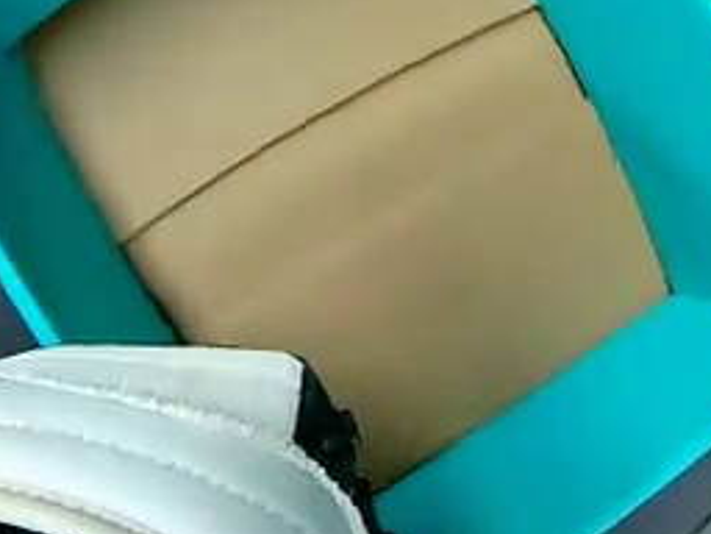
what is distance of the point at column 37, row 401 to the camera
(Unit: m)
0.075 m
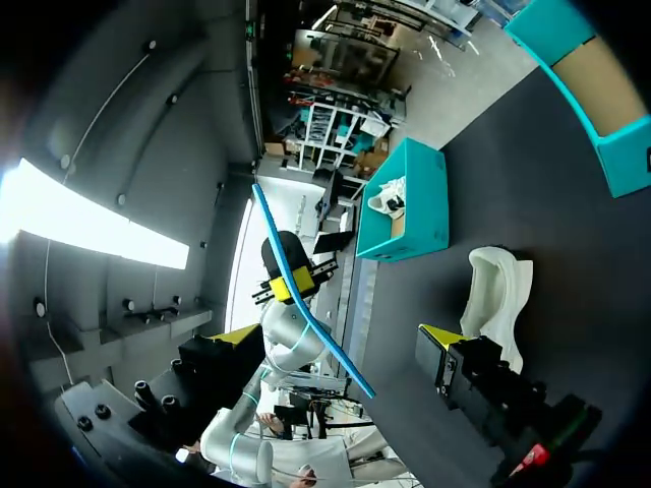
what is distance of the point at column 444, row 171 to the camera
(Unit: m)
0.539 m
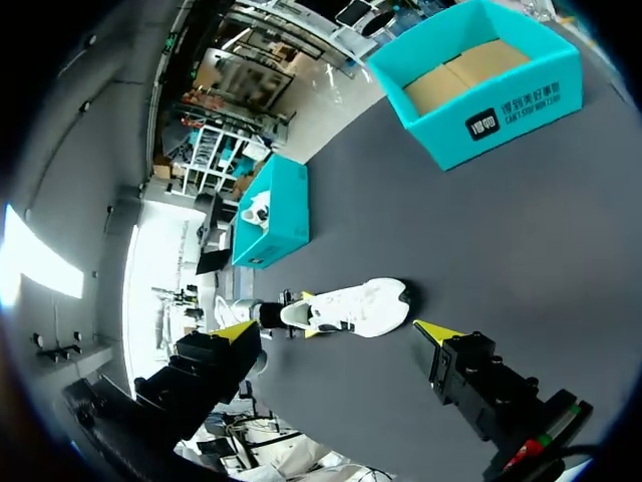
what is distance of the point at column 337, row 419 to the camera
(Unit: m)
0.424 m
